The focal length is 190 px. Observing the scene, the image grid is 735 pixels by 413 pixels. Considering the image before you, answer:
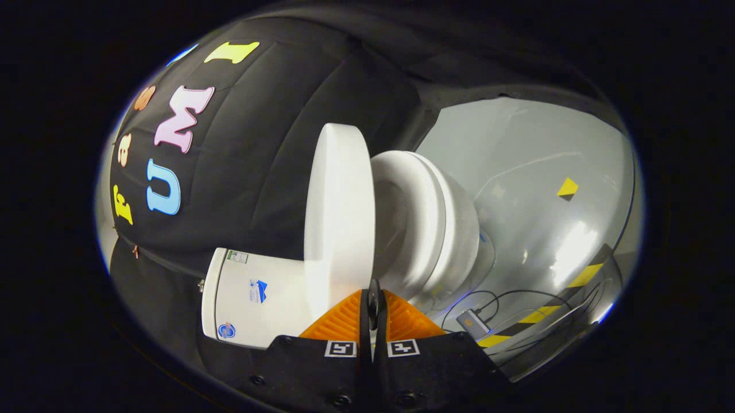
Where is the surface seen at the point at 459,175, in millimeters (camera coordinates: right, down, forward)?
(319, -164, 627)

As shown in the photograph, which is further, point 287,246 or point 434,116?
point 287,246

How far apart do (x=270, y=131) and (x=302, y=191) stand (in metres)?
0.356

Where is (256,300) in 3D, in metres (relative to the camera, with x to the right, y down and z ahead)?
(-0.268, 0.231, 0.330)

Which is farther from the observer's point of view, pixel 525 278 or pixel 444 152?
pixel 444 152

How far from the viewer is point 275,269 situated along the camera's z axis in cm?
43.5

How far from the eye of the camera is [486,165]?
0.529m

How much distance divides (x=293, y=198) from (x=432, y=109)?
0.918m

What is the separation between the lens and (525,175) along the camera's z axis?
1.311 ft

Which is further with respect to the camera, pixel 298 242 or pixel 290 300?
pixel 298 242

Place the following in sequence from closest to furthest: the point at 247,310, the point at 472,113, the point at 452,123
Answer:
1. the point at 247,310
2. the point at 472,113
3. the point at 452,123

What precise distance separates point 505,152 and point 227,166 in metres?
1.059

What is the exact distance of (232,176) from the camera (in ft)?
2.098

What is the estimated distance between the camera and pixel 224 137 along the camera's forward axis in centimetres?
52.4

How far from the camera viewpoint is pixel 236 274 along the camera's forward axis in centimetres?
36.7

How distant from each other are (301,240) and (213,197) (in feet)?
1.829

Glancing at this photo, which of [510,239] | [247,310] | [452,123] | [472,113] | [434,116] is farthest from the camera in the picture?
[434,116]

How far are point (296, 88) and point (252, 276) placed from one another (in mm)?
769

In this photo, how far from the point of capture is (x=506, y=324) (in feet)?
0.966

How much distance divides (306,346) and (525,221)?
53.9 cm

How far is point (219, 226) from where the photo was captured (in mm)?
730

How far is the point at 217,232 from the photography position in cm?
74.0

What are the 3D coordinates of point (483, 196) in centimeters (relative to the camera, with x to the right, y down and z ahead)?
(34.9, -6.4, 51.8)
